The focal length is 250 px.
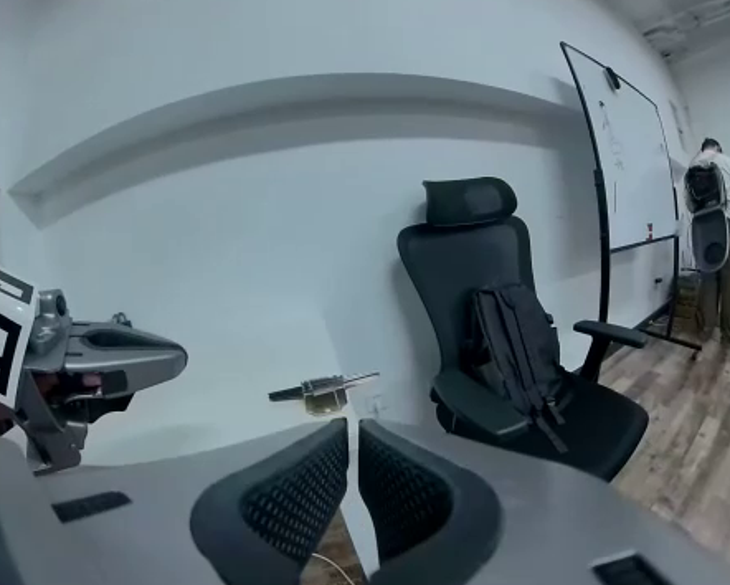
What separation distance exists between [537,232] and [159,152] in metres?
1.635

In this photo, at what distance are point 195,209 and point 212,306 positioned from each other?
1.127 ft

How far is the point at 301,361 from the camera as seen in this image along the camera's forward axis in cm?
51.3

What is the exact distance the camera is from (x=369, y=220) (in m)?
0.879

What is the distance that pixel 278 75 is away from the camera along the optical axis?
58.3 centimetres

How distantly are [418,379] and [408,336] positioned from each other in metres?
0.211

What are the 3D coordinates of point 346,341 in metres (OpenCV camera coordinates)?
(-0.071, 0.184, 0.929)

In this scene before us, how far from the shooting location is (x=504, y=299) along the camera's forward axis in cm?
74.4

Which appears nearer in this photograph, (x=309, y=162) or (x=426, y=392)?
(x=309, y=162)

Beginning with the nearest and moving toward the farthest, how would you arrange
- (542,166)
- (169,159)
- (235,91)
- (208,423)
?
(208,423) → (235,91) → (169,159) → (542,166)

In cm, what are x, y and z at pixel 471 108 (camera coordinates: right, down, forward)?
(47.0, -79.7, 90.3)

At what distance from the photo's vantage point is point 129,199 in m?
0.651

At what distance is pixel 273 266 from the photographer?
82.2 cm

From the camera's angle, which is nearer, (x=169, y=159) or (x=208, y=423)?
(x=208, y=423)

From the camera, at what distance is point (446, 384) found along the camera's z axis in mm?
569

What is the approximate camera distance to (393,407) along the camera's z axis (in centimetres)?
103.4

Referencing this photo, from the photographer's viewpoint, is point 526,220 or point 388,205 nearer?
point 388,205

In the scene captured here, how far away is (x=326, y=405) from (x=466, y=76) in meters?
1.118

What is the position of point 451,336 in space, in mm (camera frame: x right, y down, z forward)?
(280, 141, 782)

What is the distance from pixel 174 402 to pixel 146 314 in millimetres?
568

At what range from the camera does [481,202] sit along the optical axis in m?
0.830

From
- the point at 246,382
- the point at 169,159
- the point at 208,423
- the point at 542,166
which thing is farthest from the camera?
the point at 542,166

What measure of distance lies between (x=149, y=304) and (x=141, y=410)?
0.546m
